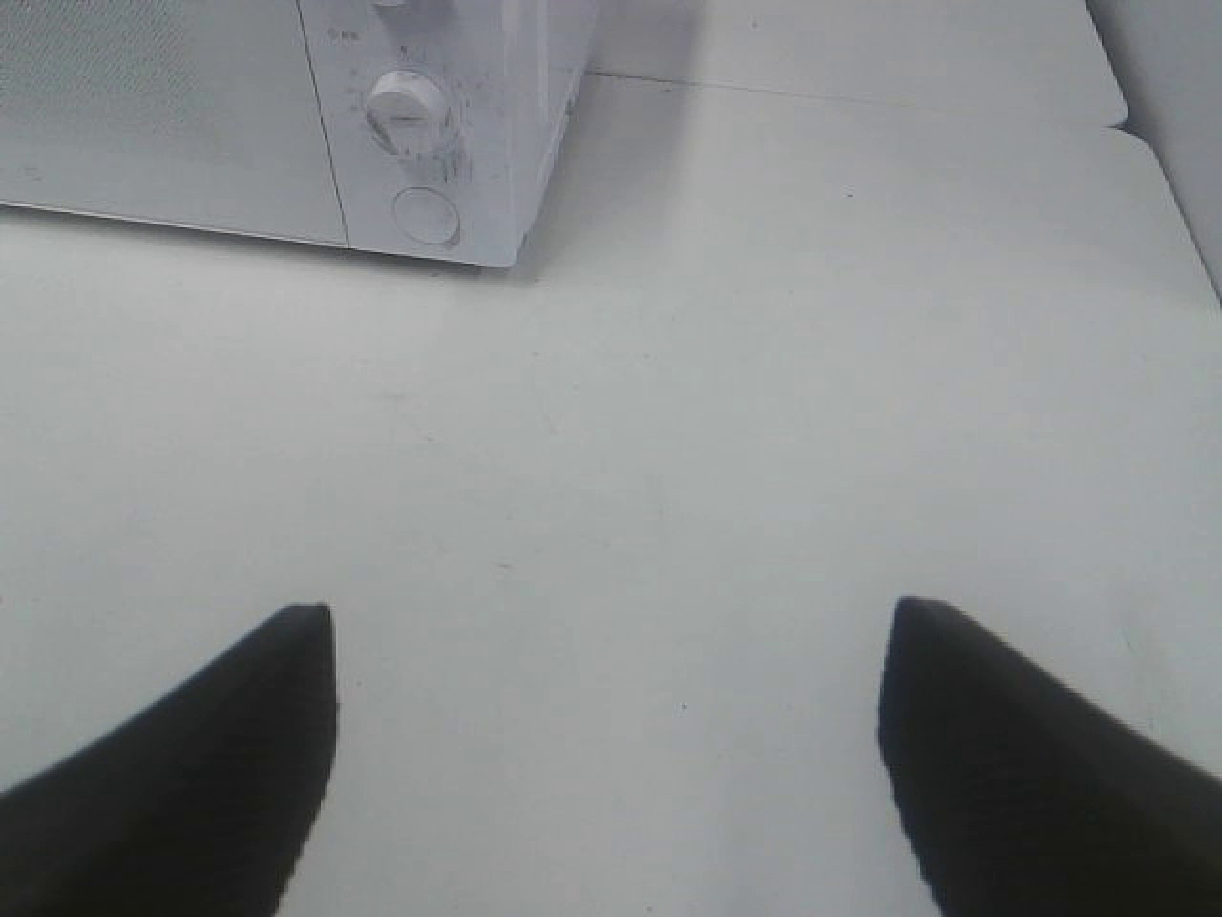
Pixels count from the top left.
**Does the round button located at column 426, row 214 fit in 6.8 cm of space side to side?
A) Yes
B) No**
A

